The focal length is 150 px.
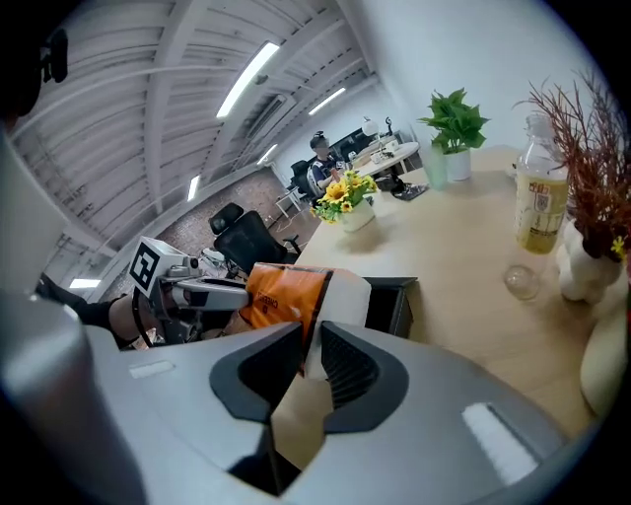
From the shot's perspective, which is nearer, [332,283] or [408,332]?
[332,283]

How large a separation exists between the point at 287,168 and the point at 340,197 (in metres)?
6.084

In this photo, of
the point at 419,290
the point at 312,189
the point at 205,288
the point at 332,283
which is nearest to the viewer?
the point at 332,283

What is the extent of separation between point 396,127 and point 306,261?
17.097 feet

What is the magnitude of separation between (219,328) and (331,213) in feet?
1.405

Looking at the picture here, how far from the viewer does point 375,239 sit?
1.347 feet

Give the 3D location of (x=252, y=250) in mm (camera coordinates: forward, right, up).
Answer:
(1398, -611, 5)

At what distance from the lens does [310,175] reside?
81.02 inches

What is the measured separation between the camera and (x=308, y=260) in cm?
54.1

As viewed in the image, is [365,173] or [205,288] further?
[365,173]

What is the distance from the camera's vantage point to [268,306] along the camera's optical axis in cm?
13.8

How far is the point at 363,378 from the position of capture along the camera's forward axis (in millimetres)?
62

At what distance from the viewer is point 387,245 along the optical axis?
1.183 feet

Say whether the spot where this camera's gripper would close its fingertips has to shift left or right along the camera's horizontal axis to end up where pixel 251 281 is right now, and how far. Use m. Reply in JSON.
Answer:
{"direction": "left", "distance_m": 0.071}

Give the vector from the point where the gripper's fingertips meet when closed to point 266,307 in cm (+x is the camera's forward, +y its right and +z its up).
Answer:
(3.4, -4.2, -0.4)

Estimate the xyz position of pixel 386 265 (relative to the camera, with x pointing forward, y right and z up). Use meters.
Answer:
(0.313, 0.161, -0.034)

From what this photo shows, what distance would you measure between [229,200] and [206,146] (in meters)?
2.184

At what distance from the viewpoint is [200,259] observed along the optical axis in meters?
2.246

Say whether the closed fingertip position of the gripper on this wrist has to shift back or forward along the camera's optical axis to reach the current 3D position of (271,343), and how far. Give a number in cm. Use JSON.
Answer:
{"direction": "back", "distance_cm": 3.3}

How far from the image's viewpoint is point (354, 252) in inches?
16.61

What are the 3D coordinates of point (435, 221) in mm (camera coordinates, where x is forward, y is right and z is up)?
(315, 305, 74)

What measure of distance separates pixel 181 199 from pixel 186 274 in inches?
221.12

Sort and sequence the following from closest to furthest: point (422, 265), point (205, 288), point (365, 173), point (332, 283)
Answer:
1. point (332, 283)
2. point (205, 288)
3. point (422, 265)
4. point (365, 173)

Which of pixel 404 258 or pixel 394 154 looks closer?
pixel 404 258

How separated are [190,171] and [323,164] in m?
3.888

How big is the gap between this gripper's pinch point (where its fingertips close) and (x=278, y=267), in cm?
6.2

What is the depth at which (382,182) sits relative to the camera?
0.599m
